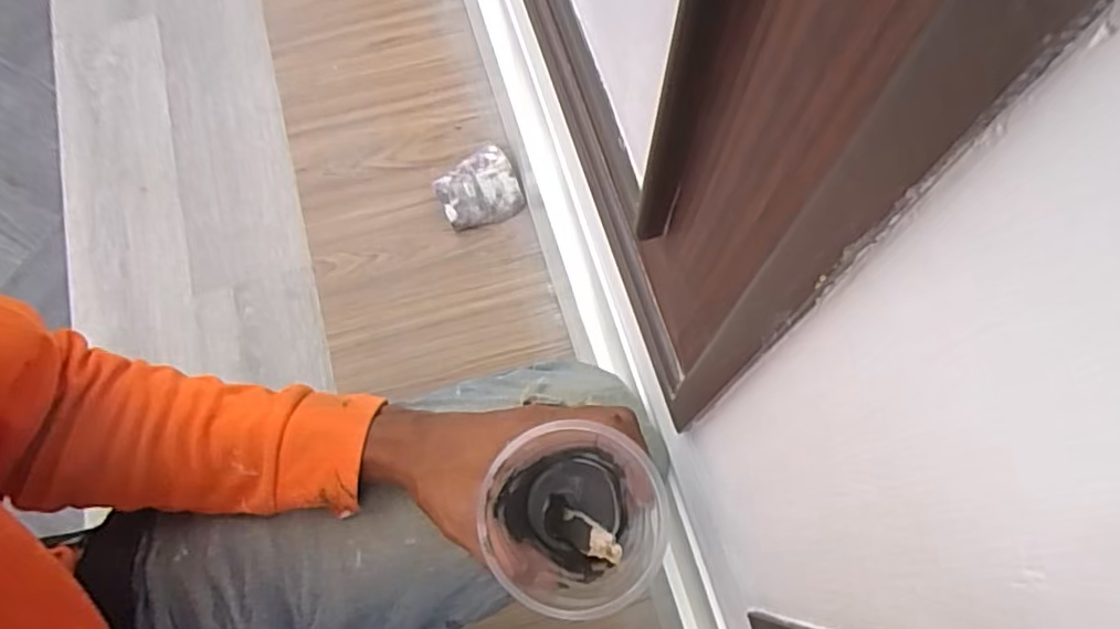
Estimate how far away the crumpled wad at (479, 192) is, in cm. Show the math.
Endpoints: (441, 206), (516, 173)
Real span ≈ 11.0 cm
Apparent span = √((516 − 441)² + (206 − 173)²) = 82 px
Focal length ≈ 690 px
Distance from the camera = focal length × real span / apparent span = 690 × 11.0 / 82 = 92.6 cm
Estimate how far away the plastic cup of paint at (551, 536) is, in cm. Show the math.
Endpoints: (571, 419), (571, 621)
Real span ≈ 11.1 cm
Apparent span = 621 − 419 = 202 px
Distance from the camera = focal length × real span / apparent span = 690 × 11.1 / 202 = 37.9 cm
